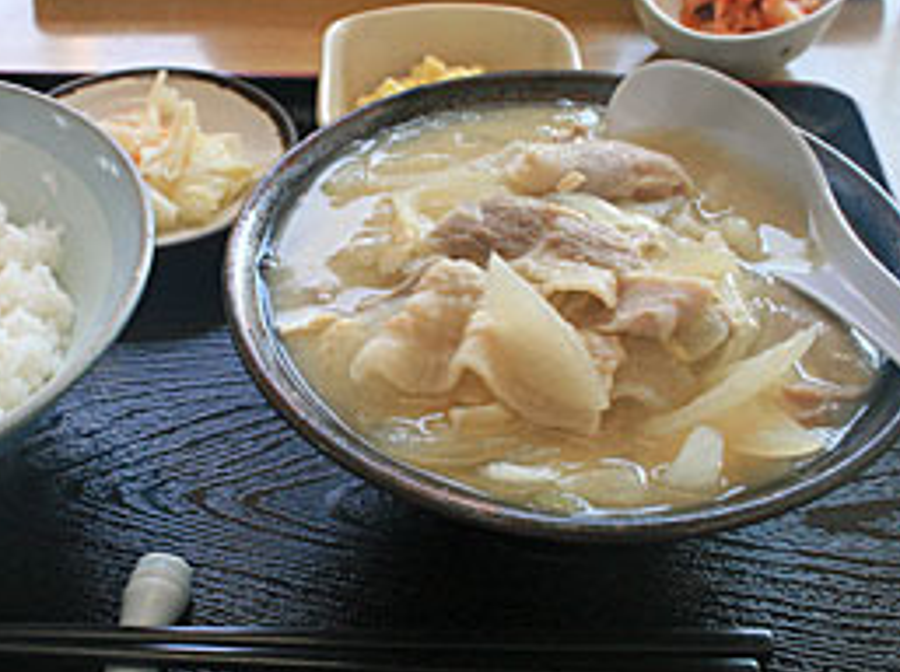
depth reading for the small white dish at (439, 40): 23.8 inches
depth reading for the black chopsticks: 16.0 inches
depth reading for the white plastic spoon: 17.7 inches
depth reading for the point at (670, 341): 16.4 inches
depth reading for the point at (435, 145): 19.6 inches
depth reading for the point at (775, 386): 16.5 inches
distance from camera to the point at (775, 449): 15.9 inches
